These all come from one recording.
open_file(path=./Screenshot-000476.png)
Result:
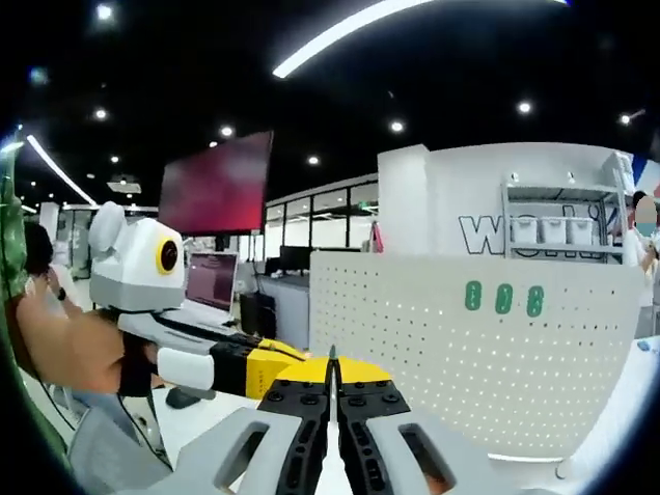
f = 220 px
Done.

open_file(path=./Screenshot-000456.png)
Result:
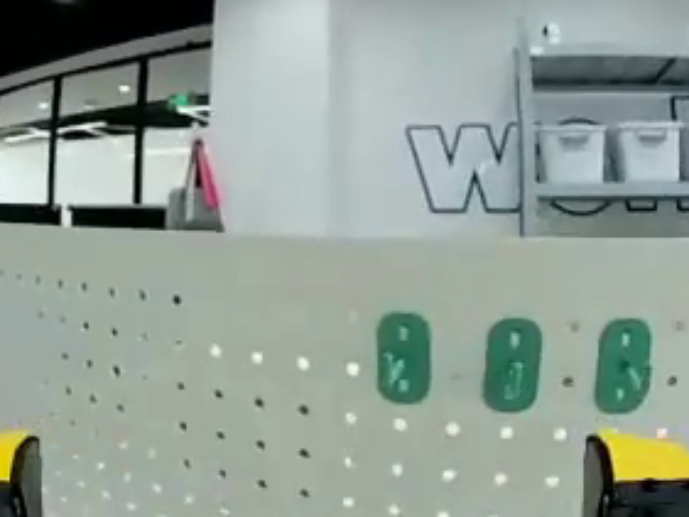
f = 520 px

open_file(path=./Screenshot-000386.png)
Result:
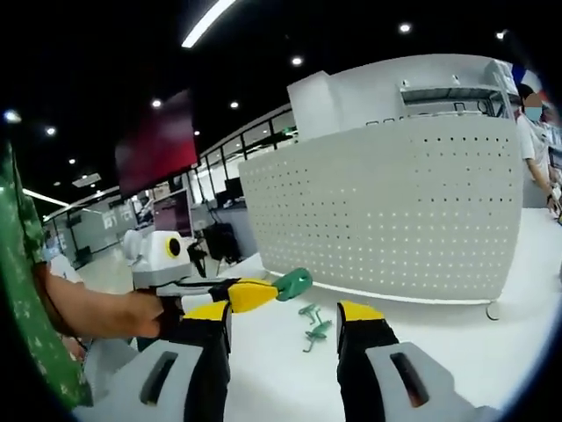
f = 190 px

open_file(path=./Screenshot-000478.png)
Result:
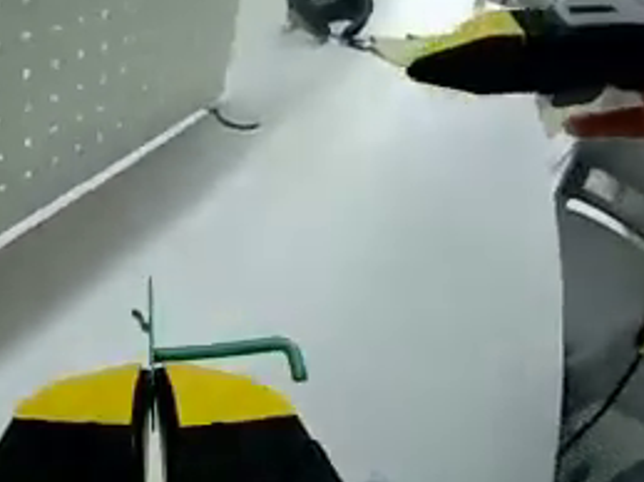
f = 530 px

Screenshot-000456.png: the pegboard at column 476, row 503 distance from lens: 0.235 meters
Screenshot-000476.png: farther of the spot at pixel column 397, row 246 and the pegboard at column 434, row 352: the spot at pixel column 397, row 246
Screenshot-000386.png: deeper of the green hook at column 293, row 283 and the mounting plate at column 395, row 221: the mounting plate
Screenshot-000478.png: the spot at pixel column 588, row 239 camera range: 1.081 meters
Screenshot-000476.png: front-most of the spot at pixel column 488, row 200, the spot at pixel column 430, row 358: the spot at pixel column 430, row 358
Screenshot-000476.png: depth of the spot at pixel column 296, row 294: 2.335 meters
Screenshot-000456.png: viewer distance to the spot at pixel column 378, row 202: 2.731 meters
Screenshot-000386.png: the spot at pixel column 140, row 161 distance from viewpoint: 0.656 meters
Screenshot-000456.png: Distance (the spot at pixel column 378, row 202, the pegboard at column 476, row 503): 2.533 meters
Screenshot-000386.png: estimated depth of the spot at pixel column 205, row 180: 5.725 meters
